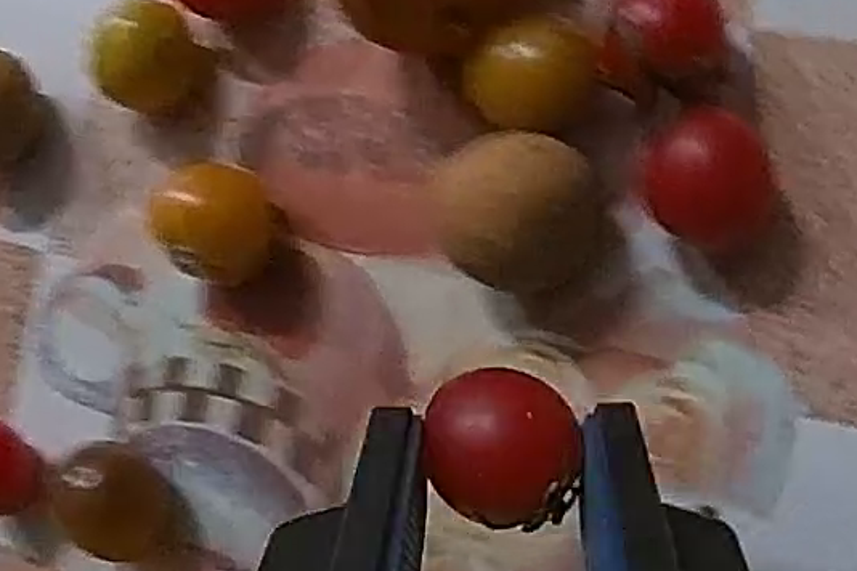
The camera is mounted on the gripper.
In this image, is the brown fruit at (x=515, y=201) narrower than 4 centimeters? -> Yes
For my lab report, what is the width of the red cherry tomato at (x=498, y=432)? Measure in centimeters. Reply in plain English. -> Just about 1.9 centimeters.
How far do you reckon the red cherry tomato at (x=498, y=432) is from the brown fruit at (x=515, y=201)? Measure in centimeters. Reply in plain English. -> Approximately 4.3 centimeters.
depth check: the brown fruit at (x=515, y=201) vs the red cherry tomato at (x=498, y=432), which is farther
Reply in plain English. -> The brown fruit is farther.
